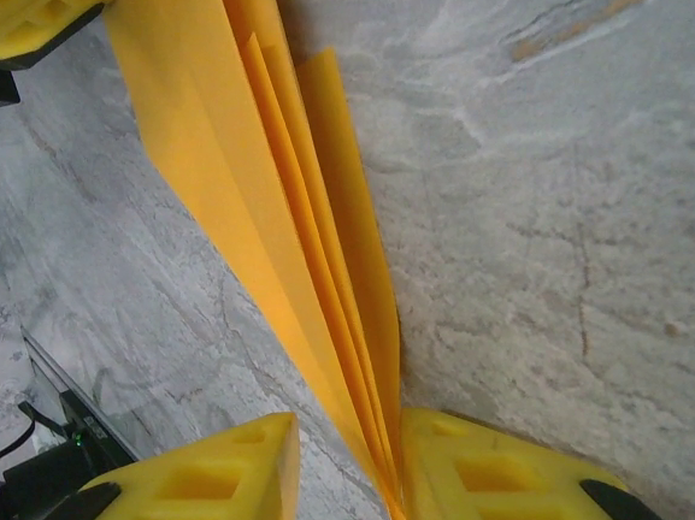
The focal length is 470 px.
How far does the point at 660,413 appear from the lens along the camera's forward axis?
2.56 inches

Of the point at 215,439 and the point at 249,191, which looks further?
the point at 249,191

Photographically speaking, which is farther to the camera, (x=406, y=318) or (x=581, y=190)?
(x=406, y=318)

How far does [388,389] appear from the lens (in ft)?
0.32

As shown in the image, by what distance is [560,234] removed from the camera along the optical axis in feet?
0.22

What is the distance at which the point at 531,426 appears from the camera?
81 mm

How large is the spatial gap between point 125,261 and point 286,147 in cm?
14.9

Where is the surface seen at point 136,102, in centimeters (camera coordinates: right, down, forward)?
(-7.0, -5.2, 15.3)

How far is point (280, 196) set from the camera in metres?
0.10

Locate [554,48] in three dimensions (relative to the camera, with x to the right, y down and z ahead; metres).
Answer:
(0.027, -0.028, 0.061)

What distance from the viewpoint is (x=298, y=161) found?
9.5cm

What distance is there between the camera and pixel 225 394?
0.17 m

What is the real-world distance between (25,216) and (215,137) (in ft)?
1.06

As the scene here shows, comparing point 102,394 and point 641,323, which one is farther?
point 102,394

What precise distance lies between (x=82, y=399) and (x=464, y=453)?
425 mm

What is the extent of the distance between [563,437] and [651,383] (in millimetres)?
18

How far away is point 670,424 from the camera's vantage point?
6.5 centimetres

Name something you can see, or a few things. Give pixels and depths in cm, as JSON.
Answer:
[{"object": "stacked folds", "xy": [260, 170], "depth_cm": 10.3}]
